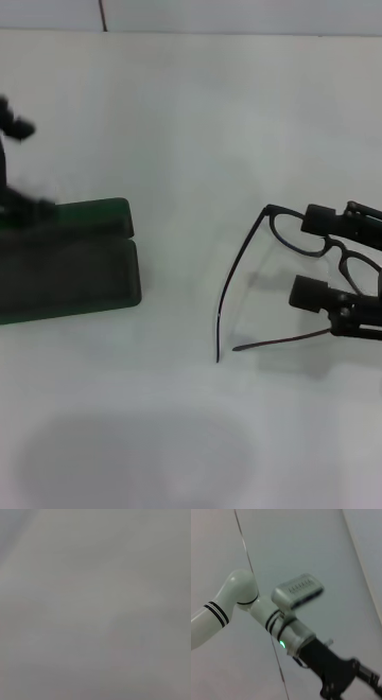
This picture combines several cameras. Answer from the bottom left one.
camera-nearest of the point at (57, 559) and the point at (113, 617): the point at (113, 617)
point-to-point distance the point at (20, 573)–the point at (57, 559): 2.0 inches
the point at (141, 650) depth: 14.9 inches
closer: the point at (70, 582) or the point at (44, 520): the point at (70, 582)
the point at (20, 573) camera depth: 18.9 inches
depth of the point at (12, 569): 19.1 inches
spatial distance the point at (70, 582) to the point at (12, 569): 3.4 inches
